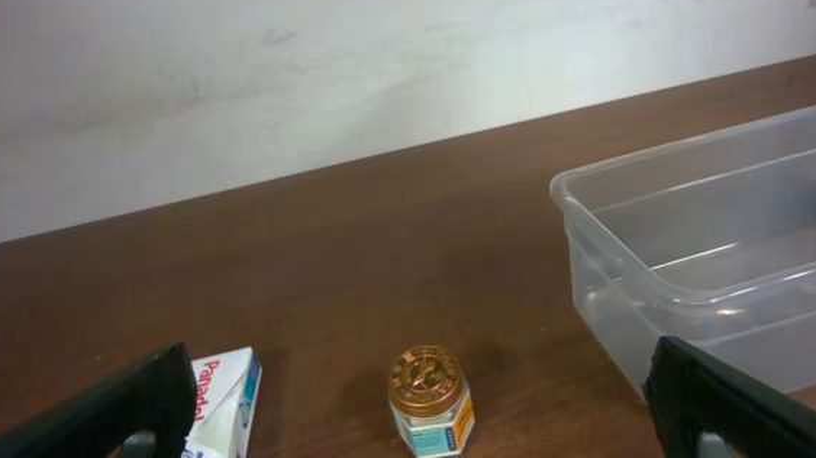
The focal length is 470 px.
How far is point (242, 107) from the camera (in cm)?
57.5
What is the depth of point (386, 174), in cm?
57.6
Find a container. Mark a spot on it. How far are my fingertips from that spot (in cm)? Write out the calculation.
Where the fingertips would meet: at (422, 364), depth ~ 9.5 cm
Container: at (429, 387), depth ~ 23.6 cm
Ahead = object depth - fingertip depth = 23.6 - 9.5 = 14.1 cm
Right of the fingertips ~ 0.2 cm
Down from the fingertips ~ 6.2 cm
Straight-line distance = sqrt(ahead**2 + right**2 + down**2) = sqrt(14.1**2 + 0.2**2 + 6.2**2) = 15.4 cm
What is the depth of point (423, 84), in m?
0.604
